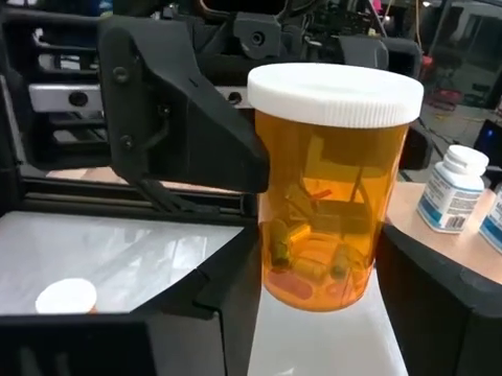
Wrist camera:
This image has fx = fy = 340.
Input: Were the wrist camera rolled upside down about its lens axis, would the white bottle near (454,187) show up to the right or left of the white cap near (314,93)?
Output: Left
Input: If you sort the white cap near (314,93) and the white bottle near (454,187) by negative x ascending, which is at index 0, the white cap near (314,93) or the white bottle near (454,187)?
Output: The white bottle
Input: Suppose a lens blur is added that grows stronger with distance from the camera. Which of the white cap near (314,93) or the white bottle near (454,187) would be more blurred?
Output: The white bottle
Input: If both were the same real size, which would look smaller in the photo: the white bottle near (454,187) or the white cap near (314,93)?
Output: The white bottle
